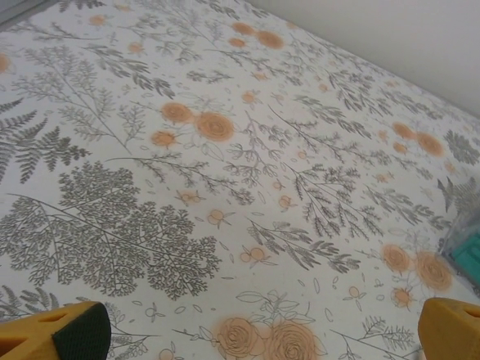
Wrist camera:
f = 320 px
Quick sanity check: is the floral cloth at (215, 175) closer than 40 cm to the end effector tips? (Y/N)
Y
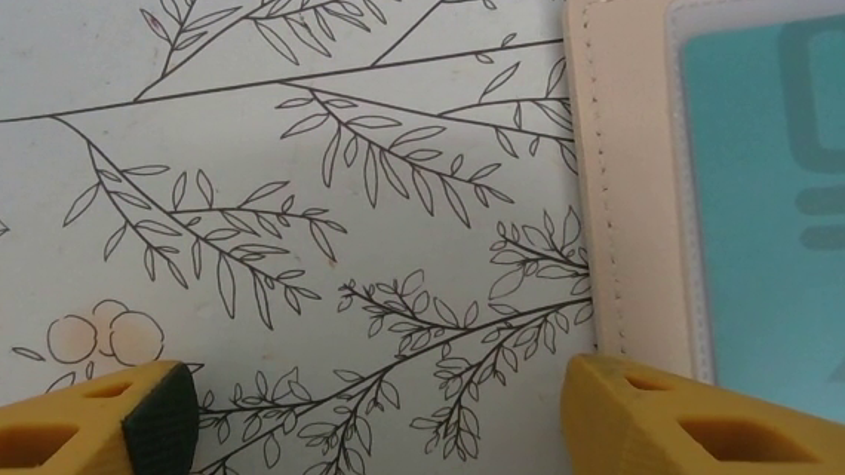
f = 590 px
Quick sanity check: is the teal credit card closer than 14 cm to the end effector tips? (Y/N)
Y
